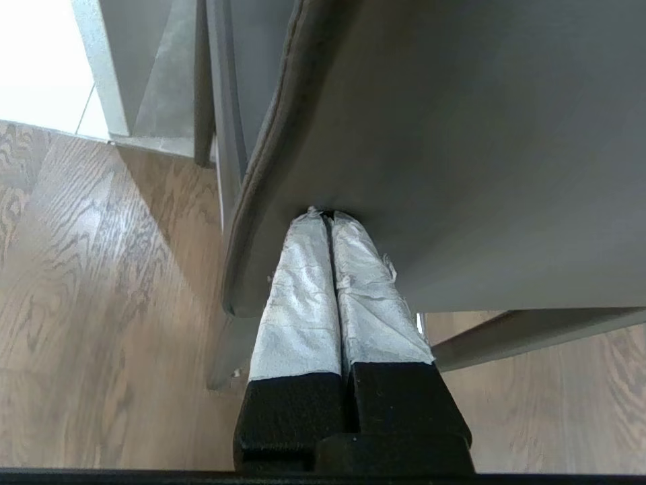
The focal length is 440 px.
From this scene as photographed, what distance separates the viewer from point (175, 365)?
28.11 inches

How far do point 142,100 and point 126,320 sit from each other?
1.482ft

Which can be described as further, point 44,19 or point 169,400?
point 44,19

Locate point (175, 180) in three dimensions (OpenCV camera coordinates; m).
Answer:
(-0.286, -0.121, 0.829)

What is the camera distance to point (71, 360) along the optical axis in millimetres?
672

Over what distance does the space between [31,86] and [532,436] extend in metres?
1.17

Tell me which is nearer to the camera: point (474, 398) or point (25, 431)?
point (25, 431)

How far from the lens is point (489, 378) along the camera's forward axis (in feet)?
2.83

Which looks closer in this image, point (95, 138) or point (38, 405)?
point (38, 405)

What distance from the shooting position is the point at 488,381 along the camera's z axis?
85.9 centimetres

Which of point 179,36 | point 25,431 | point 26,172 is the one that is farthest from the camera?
point 179,36

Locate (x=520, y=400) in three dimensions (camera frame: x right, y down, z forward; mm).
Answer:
(377, 303, 863)

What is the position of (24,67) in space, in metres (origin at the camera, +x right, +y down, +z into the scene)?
(-0.593, -0.348, 0.821)

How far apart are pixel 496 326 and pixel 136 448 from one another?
558 millimetres

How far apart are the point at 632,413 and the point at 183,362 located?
35.02 inches

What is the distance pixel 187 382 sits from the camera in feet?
2.33

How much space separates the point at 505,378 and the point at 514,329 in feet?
1.29

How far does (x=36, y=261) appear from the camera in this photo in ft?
2.32

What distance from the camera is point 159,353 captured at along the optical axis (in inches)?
28.10

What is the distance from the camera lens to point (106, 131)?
82.2 centimetres

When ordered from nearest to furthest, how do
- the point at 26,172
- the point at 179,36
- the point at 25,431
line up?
1. the point at 25,431
2. the point at 26,172
3. the point at 179,36

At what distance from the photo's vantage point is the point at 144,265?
75.6 centimetres
